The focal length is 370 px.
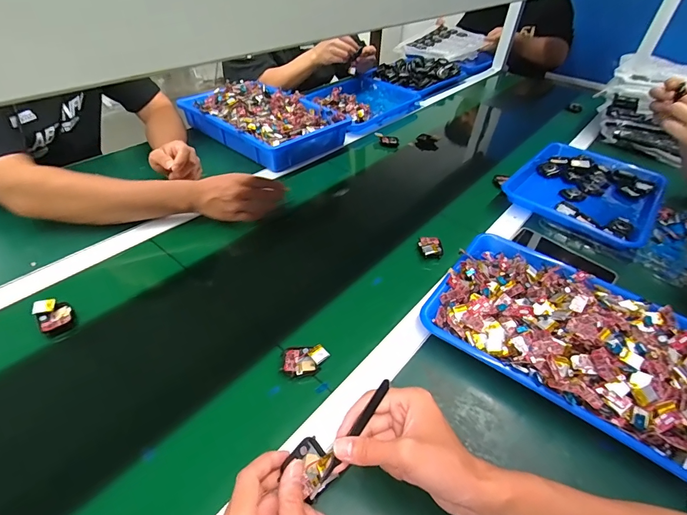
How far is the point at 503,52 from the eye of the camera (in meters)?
1.382

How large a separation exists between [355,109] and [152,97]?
48.5 cm

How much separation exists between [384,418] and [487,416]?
142mm

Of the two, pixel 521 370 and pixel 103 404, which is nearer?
pixel 521 370

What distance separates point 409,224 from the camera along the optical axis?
2.037 metres

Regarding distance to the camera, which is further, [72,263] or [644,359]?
[72,263]

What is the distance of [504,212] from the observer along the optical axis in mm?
722

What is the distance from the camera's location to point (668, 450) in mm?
375

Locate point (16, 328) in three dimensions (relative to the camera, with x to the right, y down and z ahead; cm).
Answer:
(-45.4, 9.9, 51.9)

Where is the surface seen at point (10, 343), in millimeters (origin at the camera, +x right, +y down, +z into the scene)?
(-459, 118, 516)

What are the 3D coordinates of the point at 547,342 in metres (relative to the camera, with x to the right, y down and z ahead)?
(0.238, 0.099, 0.436)

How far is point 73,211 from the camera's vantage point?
0.576 metres

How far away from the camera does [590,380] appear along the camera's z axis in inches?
16.25

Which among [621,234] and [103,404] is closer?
[621,234]

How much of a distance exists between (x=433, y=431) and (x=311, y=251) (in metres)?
1.465

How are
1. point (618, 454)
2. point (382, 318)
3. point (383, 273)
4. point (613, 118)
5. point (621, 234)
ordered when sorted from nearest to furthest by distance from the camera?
point (618, 454)
point (382, 318)
point (383, 273)
point (621, 234)
point (613, 118)

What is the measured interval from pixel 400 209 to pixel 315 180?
1285mm

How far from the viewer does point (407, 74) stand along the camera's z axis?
1.205m

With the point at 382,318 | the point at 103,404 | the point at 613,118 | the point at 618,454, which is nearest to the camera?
the point at 618,454

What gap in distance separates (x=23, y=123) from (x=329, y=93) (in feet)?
2.216

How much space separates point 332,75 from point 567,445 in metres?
1.323

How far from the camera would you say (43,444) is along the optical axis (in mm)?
686

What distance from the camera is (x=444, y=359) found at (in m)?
0.462
